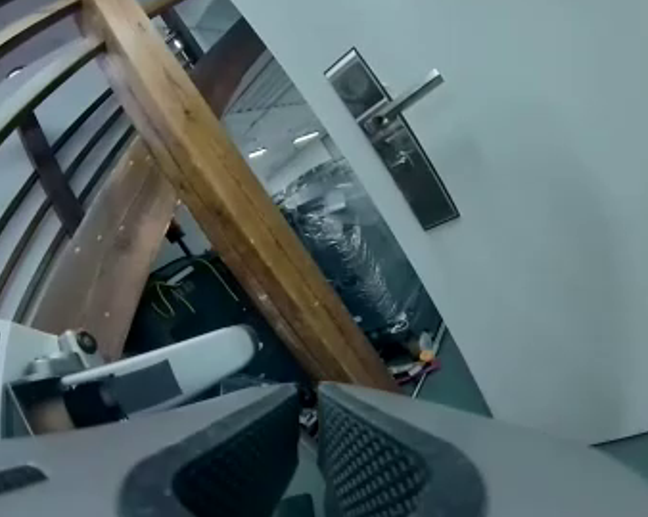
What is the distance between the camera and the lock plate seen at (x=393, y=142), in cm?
46.4 cm
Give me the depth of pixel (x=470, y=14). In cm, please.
32.1 cm
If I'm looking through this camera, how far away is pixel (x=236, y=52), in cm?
117.6 cm
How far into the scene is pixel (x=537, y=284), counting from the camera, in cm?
47.8 cm
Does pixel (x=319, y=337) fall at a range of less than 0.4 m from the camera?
no
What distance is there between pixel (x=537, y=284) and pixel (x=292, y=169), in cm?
365.5 cm
